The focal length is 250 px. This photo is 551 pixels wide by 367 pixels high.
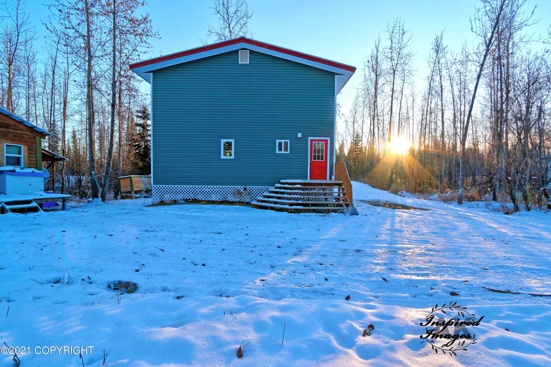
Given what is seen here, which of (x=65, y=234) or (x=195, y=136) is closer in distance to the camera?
(x=65, y=234)

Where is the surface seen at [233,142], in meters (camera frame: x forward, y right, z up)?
(12.17, -2.01, 1.97)

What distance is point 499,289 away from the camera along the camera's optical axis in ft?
10.5

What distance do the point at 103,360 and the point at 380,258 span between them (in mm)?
4117

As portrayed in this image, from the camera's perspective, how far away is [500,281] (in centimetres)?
351

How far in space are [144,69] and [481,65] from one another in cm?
1658

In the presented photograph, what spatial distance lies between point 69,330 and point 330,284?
2765 mm

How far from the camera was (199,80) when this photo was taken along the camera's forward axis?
480 inches

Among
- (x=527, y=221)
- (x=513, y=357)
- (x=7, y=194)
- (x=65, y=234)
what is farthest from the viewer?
(x=7, y=194)

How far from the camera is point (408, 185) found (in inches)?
842

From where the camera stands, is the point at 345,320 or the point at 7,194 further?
the point at 7,194

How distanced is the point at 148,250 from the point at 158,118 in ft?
30.4

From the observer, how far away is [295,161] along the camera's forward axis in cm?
1218

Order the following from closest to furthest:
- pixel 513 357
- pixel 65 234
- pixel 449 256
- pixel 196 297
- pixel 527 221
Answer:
pixel 513 357, pixel 196 297, pixel 449 256, pixel 65 234, pixel 527 221

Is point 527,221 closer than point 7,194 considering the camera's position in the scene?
Yes

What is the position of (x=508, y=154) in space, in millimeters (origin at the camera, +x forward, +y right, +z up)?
(11312, 10389, 1290)

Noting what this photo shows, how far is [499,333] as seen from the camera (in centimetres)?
215

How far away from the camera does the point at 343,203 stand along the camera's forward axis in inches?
396

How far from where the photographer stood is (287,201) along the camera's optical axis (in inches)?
410

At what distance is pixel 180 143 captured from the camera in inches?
481

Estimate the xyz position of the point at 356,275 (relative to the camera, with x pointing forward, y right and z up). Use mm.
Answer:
(3752, 1191, -1354)

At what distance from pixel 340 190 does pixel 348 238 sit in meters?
5.50

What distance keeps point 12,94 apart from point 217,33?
1693 centimetres
